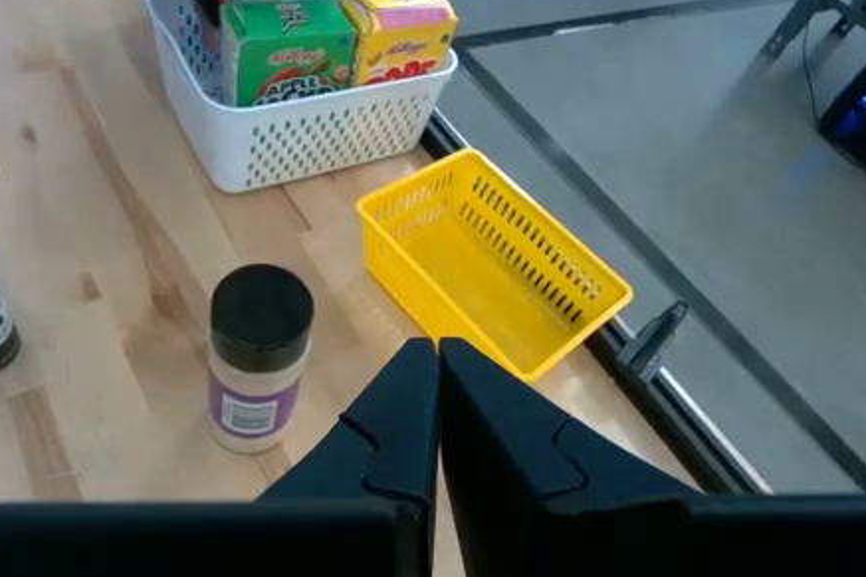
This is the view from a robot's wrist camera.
> Which of the yellow box seen at (403, 16) or the yellow bin seen at (500, 284) would leave more free room in a box after being packed?
the yellow box
> Which would more easily pass through a narrow gap, the yellow bin seen at (500, 284) or the yellow box seen at (403, 16)?
the yellow box
